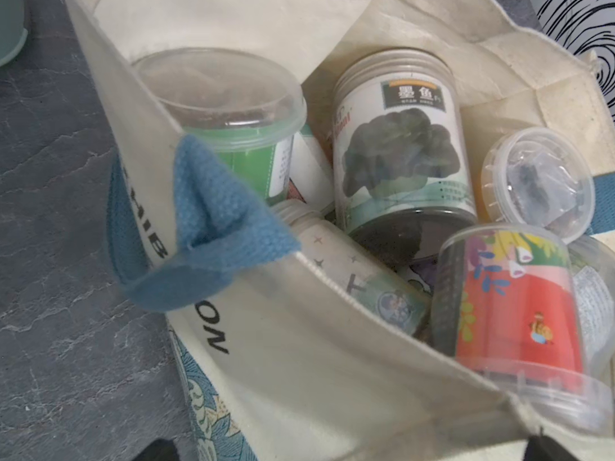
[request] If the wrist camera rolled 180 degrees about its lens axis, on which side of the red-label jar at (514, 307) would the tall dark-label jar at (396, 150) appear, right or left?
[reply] Right
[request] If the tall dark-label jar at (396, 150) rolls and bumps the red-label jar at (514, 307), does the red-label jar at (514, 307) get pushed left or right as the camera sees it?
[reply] Right
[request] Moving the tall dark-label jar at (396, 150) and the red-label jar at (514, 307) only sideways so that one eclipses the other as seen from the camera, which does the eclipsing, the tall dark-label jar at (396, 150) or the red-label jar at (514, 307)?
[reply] The red-label jar
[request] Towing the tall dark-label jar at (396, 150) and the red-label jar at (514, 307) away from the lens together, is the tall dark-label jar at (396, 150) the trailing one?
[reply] No
